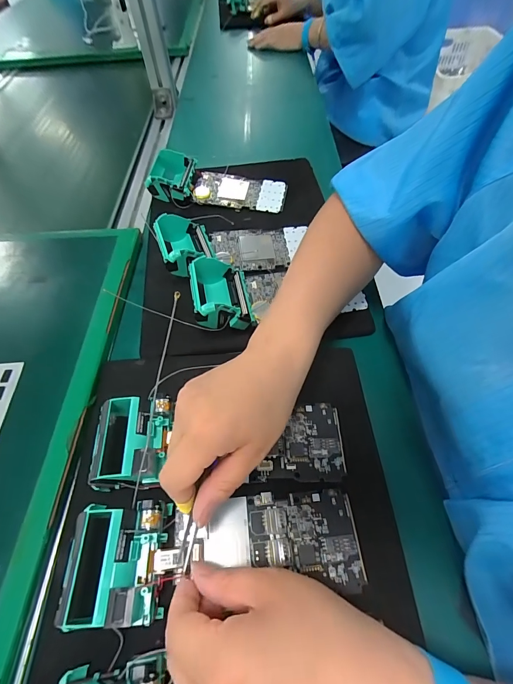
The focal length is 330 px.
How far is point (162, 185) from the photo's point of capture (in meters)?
0.444

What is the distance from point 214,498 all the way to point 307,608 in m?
0.078

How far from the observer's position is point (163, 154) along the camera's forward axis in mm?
467

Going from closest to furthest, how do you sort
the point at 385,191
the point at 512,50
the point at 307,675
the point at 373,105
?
the point at 307,675, the point at 512,50, the point at 385,191, the point at 373,105

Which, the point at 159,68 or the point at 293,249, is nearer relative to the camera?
the point at 293,249

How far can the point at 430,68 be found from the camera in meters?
0.770

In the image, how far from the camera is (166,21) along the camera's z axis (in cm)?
73.7

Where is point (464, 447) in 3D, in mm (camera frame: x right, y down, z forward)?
(146, 74, 231)

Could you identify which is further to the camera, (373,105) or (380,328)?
(373,105)

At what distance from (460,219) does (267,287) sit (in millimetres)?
187

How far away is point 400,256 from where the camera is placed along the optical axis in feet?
0.991

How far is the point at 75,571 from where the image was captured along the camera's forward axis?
20.3 centimetres

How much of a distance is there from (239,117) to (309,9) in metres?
0.268

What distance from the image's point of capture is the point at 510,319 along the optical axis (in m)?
0.194

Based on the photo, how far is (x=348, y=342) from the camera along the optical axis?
0.342 m

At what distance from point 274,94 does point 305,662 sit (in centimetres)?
101.4

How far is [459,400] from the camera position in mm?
225

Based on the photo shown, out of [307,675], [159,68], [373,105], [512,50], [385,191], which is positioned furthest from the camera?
[373,105]

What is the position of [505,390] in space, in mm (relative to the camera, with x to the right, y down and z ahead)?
(149, 29, 196)

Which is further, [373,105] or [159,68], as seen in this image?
[373,105]

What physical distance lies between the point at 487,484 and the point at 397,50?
837 mm

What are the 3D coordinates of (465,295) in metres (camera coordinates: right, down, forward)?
(0.135, -0.030, 0.213)

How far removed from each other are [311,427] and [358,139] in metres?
0.877
